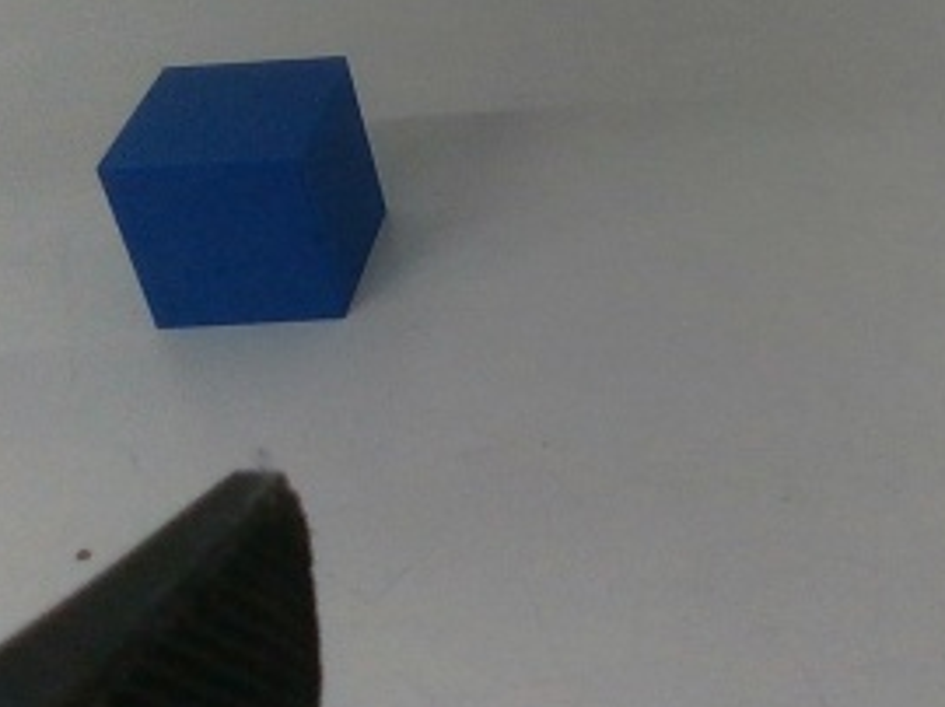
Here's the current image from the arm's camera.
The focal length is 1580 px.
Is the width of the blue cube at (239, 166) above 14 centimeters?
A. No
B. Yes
A
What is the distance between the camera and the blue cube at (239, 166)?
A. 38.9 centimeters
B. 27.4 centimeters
A
